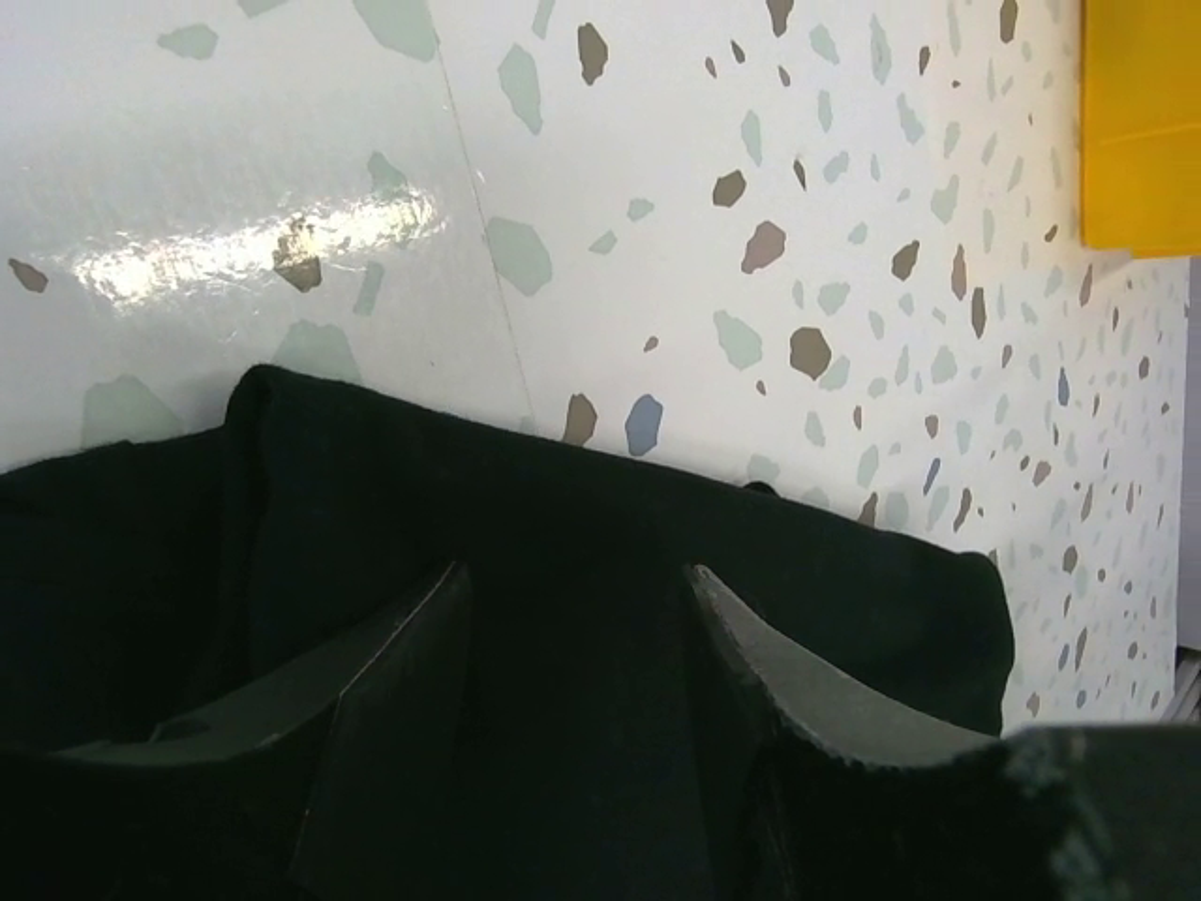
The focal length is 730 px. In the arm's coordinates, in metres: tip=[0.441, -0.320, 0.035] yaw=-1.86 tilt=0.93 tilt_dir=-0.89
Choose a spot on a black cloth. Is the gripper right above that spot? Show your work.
Black cloth: at (173, 567)
Going straight down, the gripper lands at: (534, 562)
Error right in the image ≈ -0.068 m
Error up in the image ≈ 0.009 m
Image right, in the arm's axes = (cos(yaw), sin(yaw)) = (cos(-1.86), sin(-1.86)) = (-0.285, -0.958)
Image up, in the arm's axes = (-sin(yaw), cos(yaw)) = (0.958, -0.285)
Move = error right × image right + error up × image up = -0.068 × (-0.285, -0.958) + 0.009 × (0.958, -0.285) = (0.028, 0.063) m
Target = tip + move = (0.441, -0.320) + (0.028, 0.063) = (0.469, -0.257) m
Length of the move = √(0.028² + 0.063²) = 0.069 m
Lined up (within 0.02 m)? 0.069 ≥ 0.02, so no
